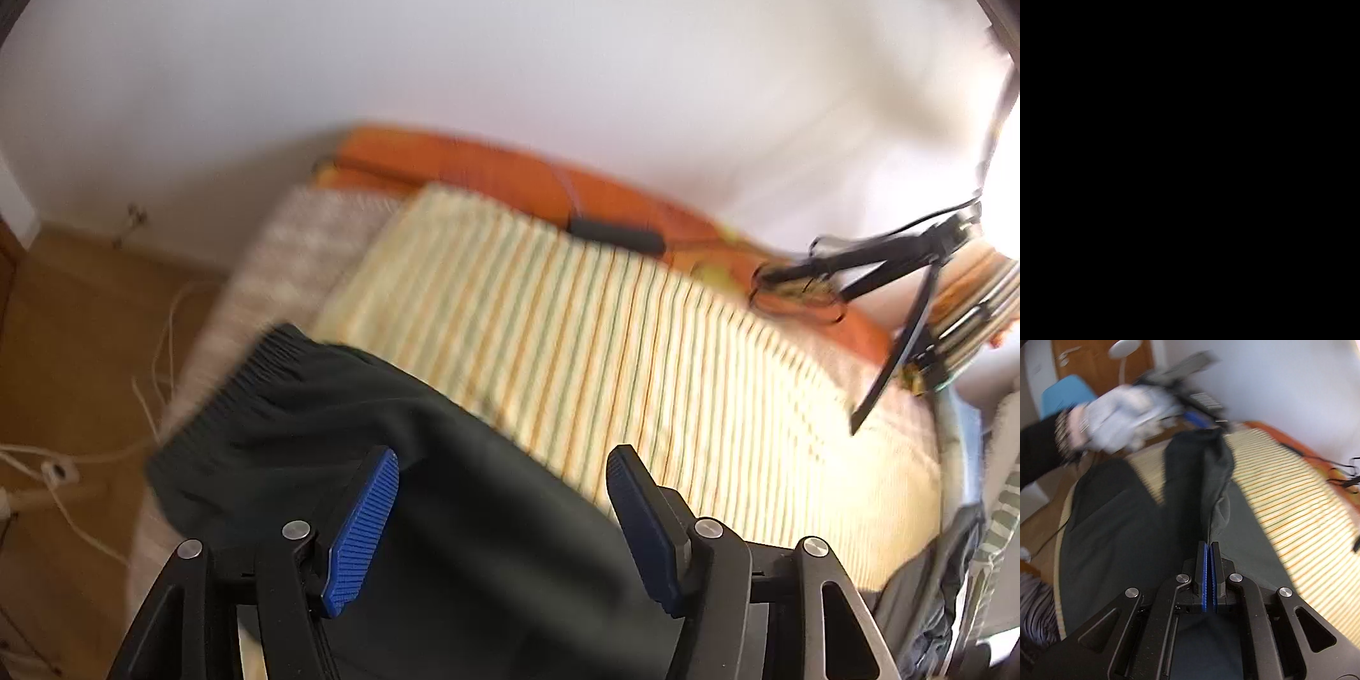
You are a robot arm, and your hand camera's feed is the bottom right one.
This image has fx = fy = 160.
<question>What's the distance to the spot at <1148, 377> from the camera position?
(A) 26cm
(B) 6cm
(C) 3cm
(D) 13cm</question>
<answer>(D) 13cm</answer>
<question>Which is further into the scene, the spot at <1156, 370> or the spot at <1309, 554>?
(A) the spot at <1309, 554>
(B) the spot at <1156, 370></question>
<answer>(A) the spot at <1309, 554></answer>
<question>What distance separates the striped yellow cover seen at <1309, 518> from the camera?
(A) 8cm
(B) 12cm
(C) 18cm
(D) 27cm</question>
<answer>(C) 18cm</answer>
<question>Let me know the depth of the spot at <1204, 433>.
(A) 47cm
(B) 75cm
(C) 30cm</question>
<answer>(C) 30cm</answer>
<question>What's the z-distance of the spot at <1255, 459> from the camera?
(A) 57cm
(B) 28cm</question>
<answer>(B) 28cm</answer>
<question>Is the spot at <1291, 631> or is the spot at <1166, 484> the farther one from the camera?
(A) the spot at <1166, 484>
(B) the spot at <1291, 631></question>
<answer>(A) the spot at <1166, 484></answer>
